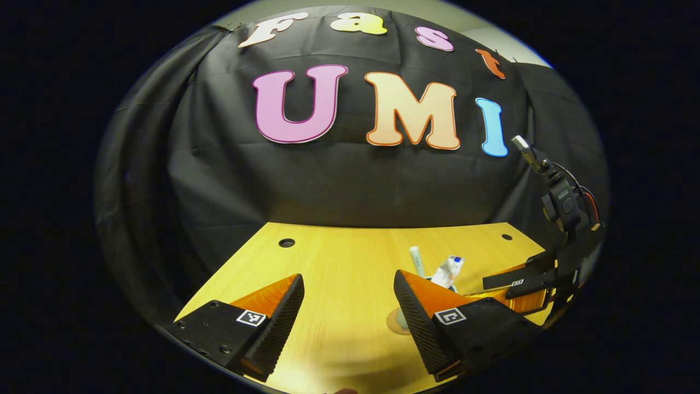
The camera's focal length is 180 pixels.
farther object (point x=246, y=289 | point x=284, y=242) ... point x=284, y=242
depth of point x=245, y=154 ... 47.7cm
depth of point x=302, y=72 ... 39.7cm
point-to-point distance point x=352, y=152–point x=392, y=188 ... 19.1cm
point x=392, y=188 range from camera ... 57.4cm
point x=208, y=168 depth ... 47.1cm
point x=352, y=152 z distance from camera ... 51.4cm
